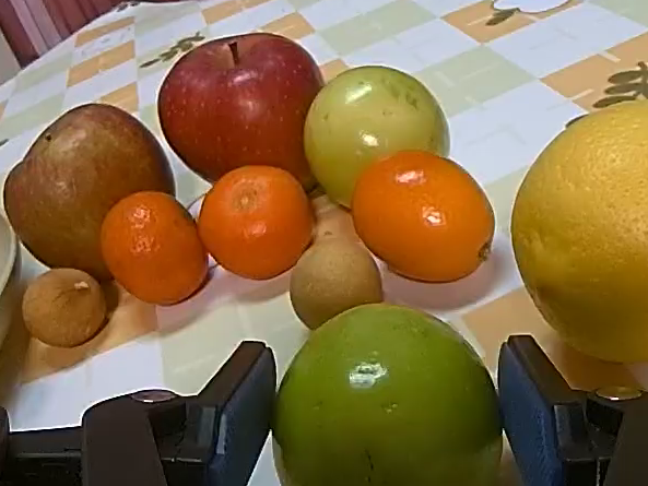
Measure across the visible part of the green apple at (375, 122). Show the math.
Actual size ≈ 4.8 cm
Edges: (307, 160), (430, 93)
Apparent size = √((430 − 307)² + (160 − 93)²) = 140 px
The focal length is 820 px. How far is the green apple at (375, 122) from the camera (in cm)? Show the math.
Depth = focal length × actual size ÷ apparent size = 820 × 4.8 ÷ 140 = 28.1 cm
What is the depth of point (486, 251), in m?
0.24
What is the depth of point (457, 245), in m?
0.23
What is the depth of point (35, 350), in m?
0.29
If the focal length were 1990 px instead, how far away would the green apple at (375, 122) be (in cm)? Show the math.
Depth = focal length × actual size ÷ apparent size = 1990 × 4.8 ÷ 140 = 68.2 cm
